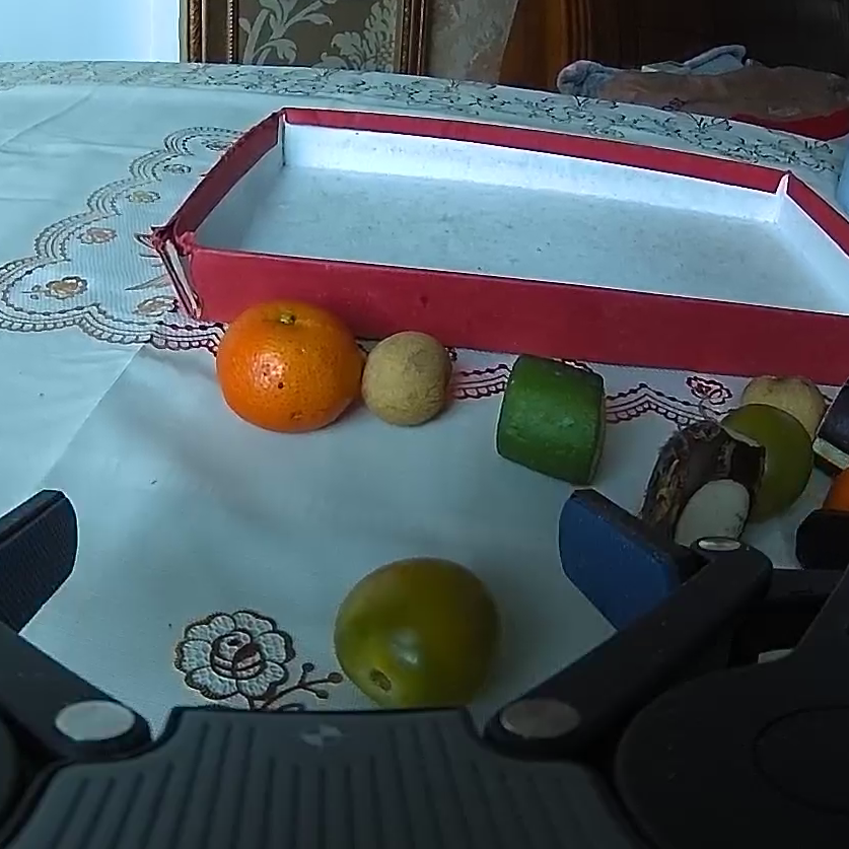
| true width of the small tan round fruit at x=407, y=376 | 2.6 cm |
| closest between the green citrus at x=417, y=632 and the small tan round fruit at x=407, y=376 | the green citrus |
